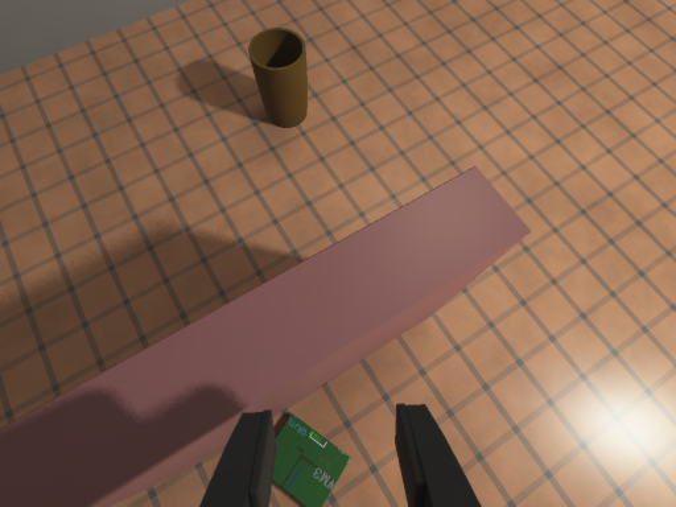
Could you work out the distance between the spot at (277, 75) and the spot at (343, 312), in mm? ~247 millimetres
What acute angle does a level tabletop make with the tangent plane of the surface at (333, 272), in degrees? ~0°
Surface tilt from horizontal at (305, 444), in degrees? ~0°
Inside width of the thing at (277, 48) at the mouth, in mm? ~42 millimetres
